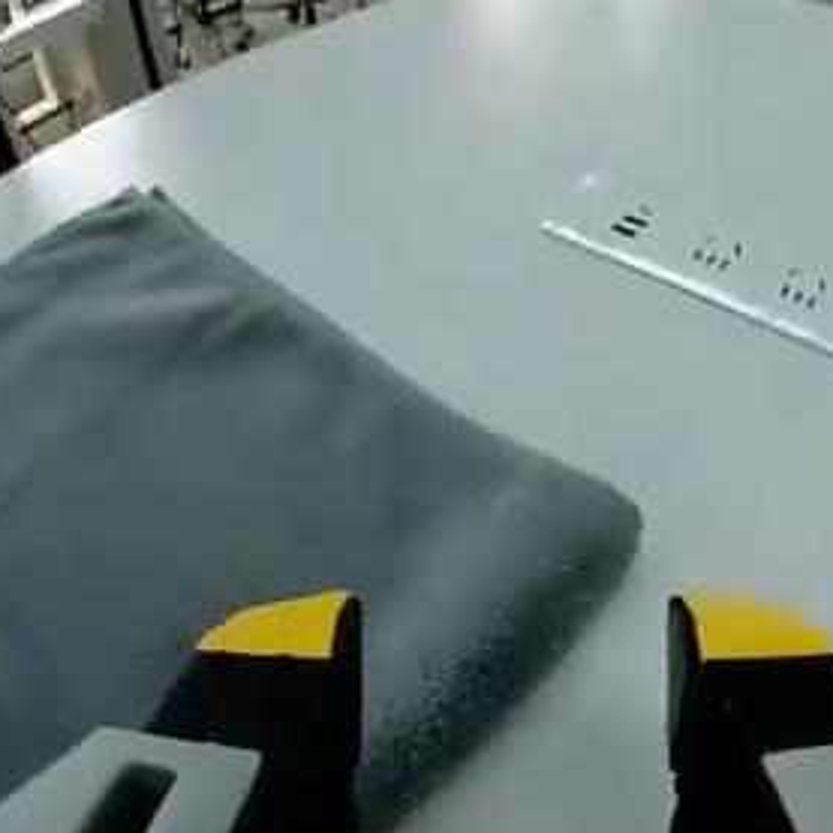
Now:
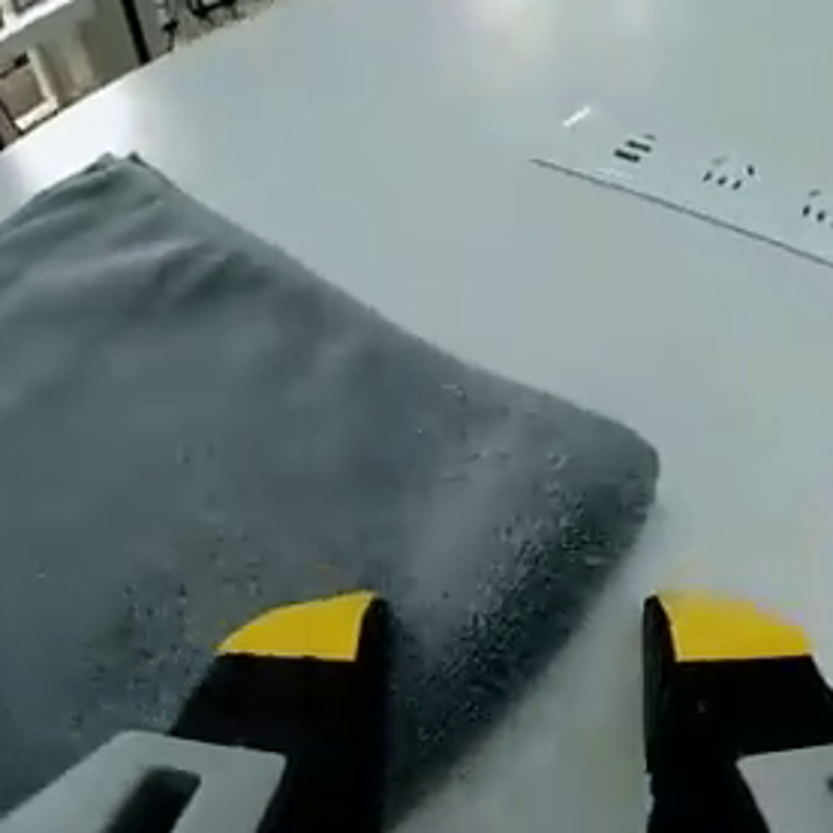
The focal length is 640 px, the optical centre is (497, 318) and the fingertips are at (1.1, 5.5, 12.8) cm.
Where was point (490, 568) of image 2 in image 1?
[490, 604]
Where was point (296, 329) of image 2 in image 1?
[325, 385]
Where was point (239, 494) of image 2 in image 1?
[270, 538]
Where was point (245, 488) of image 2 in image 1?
[276, 532]
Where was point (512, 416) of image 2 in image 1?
[519, 475]
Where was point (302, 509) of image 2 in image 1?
[325, 553]
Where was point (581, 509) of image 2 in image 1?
[574, 555]
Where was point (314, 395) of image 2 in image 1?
[340, 449]
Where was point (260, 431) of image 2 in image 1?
[290, 479]
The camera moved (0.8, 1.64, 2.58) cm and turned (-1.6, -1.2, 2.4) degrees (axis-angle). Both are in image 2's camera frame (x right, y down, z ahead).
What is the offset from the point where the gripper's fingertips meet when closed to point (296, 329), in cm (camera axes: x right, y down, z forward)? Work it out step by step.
Same point in image 1: (325, 385)
Lens distortion: small
Corrected for the turn = (325, 385) rotated by (1.6, 1.2, -2.4) degrees = (342, 373)
Disparity in x = 342 − 296 = 46 px
Pixels from centre = 342 − 497 = -155 px
Depth = (focal length × move right − pixels from centre × move ahead) / disparity = (640 × 0.8 − (-155) × 2.58) / 46 = (512 − (-399.9)) / 46 = 911.9 / 46 = 19.8 cm
Right of the camera ≈ -6.5 cm
Down from the camera ≈ 0.4 cm
Offset = (right, down, depth) − fingertips = (-6.5, 0.4, 19.8) − (1.1, 5.5, 12.8) = (-7.6, -5.1, 7.0) cm
Between the fingers? no
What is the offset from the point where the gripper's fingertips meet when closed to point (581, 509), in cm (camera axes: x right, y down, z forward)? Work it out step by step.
Same point in image 1: (574, 555)
Lens distortion: too large to triangulate
Estimated depth ≈ 13.7 cm
Right of the camera ≈ 1.9 cm
Down from the camera ≈ 4.3 cm
Offset = (right, down, depth) − fingertips = (1.9, 4.3, 13.7) − (1.1, 5.5, 12.8) = (0.8, -1.2, 0.9) cm
Between the fingers? maybe
